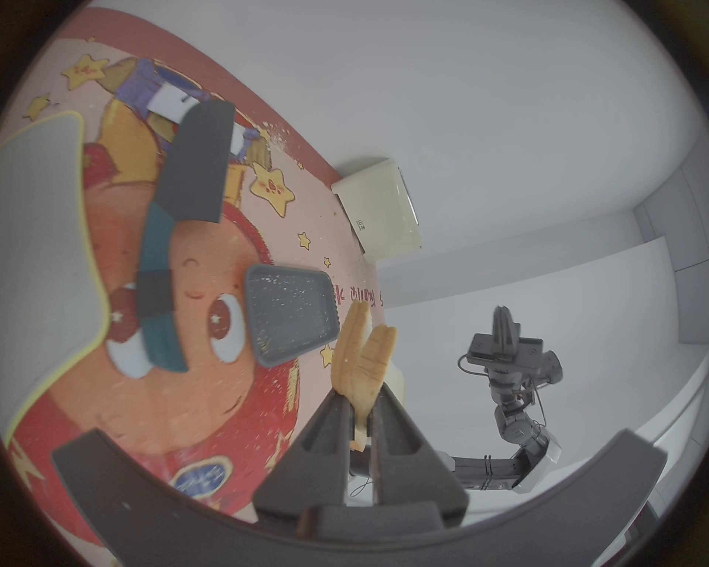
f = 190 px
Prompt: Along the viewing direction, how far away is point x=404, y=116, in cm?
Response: 26.8 centimeters

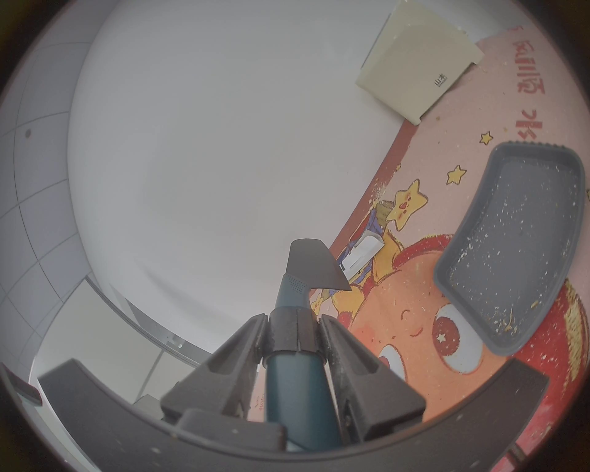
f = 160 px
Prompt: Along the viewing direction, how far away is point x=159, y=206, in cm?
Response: 51.1 centimeters

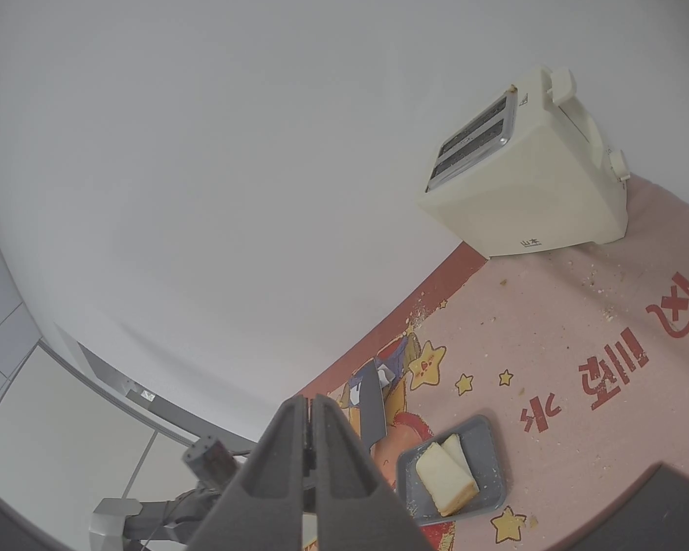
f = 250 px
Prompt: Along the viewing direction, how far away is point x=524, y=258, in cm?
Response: 32.1 centimeters

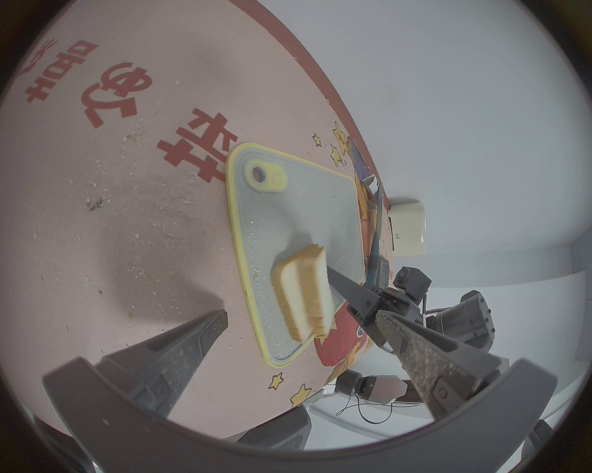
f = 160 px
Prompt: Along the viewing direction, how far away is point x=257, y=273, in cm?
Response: 11.8 centimeters

